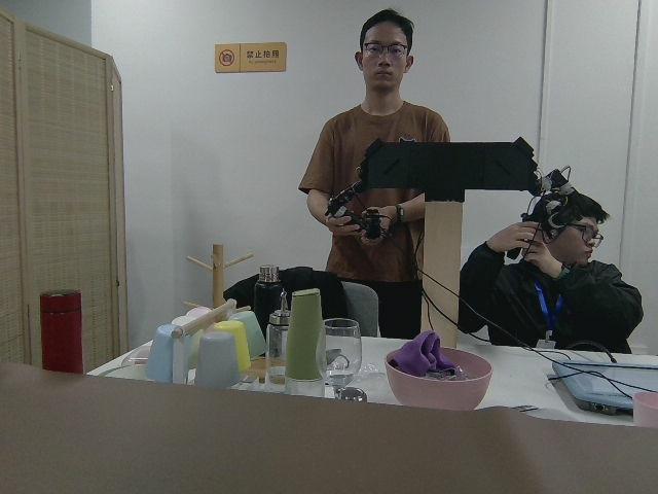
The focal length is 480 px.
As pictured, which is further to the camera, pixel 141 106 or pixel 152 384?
pixel 141 106

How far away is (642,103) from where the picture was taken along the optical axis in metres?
2.310

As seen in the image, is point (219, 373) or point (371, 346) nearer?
point (219, 373)

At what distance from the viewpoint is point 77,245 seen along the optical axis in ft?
5.809

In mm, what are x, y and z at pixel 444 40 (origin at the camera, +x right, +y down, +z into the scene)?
(583, -1059, 2422)

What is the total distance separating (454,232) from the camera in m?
1.234

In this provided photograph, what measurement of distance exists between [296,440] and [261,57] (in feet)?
7.860

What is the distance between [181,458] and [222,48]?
2.498m

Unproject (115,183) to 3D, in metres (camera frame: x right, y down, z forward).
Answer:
(-0.858, -0.264, 1.917)

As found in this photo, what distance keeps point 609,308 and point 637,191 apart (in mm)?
1389

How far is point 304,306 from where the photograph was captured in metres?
0.811

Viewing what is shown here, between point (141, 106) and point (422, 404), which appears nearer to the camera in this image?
point (422, 404)

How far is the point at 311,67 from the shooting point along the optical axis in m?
2.550

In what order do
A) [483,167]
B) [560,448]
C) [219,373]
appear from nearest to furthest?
1. [560,448]
2. [219,373]
3. [483,167]

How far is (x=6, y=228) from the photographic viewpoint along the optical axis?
1.473 meters

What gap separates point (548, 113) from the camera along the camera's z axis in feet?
7.811

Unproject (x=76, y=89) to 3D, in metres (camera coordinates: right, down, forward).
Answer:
(-0.916, -0.582, 1.727)

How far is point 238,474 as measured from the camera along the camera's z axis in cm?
50.3

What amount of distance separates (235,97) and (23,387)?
7.148 ft

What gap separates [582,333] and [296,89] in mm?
1874

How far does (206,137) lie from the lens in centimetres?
267.3

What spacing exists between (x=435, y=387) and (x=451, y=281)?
1.618 ft

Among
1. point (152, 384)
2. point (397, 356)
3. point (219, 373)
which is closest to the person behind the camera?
point (152, 384)
